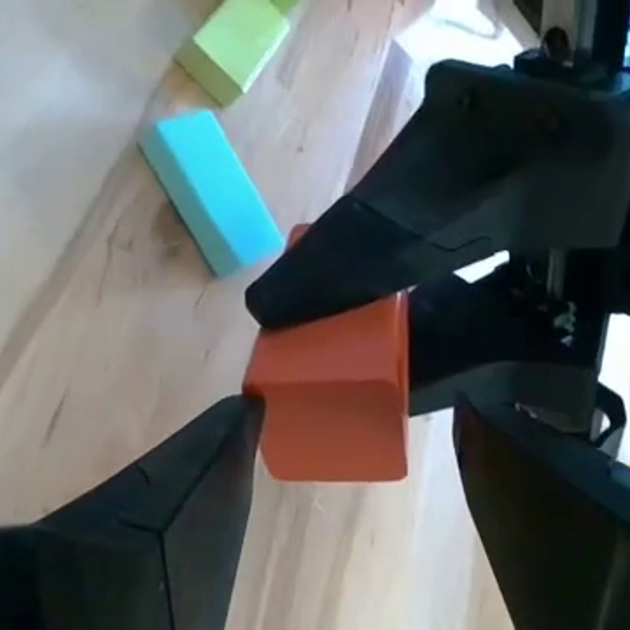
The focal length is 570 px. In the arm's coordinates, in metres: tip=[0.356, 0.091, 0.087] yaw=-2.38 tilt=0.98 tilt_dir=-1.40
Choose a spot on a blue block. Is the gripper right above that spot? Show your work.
Blue block: at (186, 149)
Spot straight below the gripper: (146, 469)
Gap right in the picture ≈ -0.006 m, ignoring height (the point only appears right of the landing spot because of the viewpoint)
Gap up in the picture ≈ 0.109 m
Picture right, in the arm's axes = (cos(yaw), sin(yaw)) = (cos(-2.38), sin(-2.38)) = (-0.724, -0.690)
Picture up, in the arm's axes = (-sin(yaw), cos(yaw)) = (0.690, -0.724)
Move = gap right × picture right + gap up × picture up = -0.006 × (-0.724, -0.690) + 0.109 × (0.690, -0.724) = (0.080, -0.075) m
Goal = tip + move = (0.356, 0.091) + (0.080, -0.075) = (0.436, 0.016) m
Distance to move = √(0.080² + (-0.075)²) = 0.110 m
Lined up (within 0.02 m)? 0.110 ≥ 0.02, so no
